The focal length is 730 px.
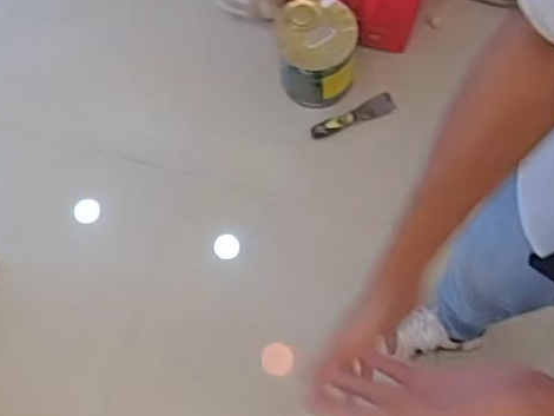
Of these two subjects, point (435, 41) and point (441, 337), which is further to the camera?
point (435, 41)

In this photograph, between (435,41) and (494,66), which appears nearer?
(494,66)

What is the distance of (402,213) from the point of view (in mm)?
1506

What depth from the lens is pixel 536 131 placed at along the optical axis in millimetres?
505

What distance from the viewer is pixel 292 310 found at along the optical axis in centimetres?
153.9

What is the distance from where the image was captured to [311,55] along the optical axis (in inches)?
52.44

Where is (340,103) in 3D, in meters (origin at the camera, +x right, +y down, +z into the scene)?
(0.131, -0.217, 1.493)

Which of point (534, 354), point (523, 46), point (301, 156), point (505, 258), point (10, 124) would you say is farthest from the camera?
point (10, 124)

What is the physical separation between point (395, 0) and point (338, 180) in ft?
1.240

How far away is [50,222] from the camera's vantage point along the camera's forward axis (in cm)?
173.6

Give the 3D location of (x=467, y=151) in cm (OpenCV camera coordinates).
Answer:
(14.2, -4.2, 53.7)

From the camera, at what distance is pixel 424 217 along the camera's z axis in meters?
0.578

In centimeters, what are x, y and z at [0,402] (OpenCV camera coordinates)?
(-52.3, 36.7, 143.6)

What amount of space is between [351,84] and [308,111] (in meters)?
0.108

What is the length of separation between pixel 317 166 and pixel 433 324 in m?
0.397

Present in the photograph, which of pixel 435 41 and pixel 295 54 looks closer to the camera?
pixel 295 54

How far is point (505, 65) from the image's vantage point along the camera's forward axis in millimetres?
483

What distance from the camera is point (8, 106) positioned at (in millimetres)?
1670

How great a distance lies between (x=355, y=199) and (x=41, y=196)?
2.402 ft

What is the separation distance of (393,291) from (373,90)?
949 millimetres

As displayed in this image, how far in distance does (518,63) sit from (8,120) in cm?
143.4

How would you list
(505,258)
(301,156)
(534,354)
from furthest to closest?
(301,156) → (534,354) → (505,258)

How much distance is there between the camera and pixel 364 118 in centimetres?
149.5
